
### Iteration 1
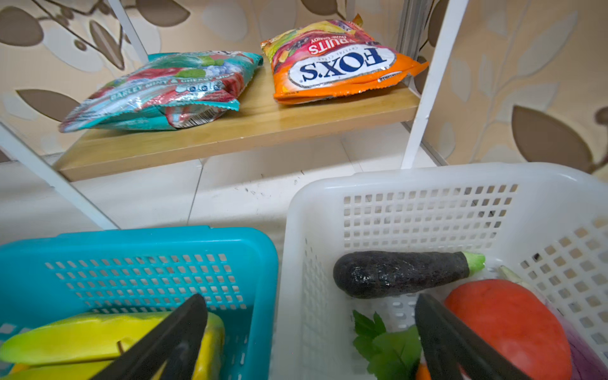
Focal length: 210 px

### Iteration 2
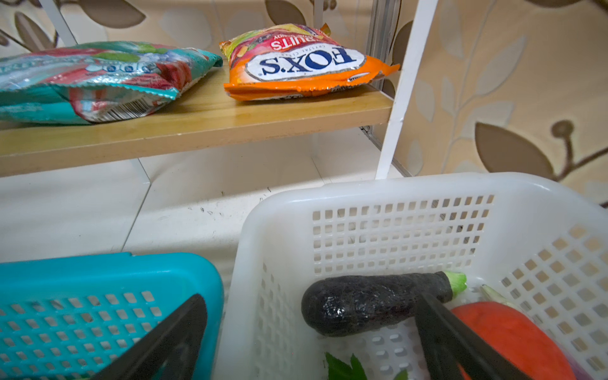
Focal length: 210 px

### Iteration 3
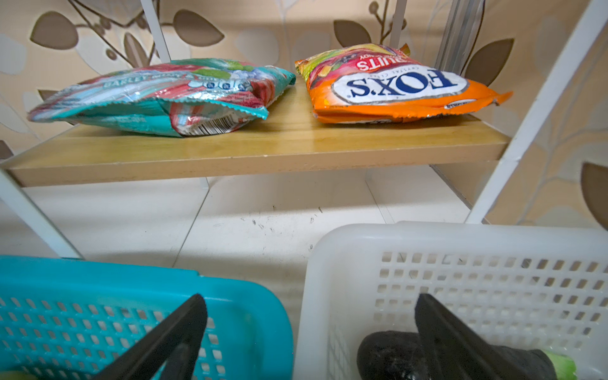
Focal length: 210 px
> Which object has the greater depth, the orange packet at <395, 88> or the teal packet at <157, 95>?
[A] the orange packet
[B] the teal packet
A
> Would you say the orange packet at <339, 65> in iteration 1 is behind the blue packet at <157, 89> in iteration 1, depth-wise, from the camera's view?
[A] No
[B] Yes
B
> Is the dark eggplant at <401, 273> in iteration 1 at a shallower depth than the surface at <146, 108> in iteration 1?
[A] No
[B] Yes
A
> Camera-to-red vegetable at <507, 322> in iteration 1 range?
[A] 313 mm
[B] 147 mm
B
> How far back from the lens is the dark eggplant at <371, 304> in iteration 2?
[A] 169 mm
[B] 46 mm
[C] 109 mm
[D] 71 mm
A
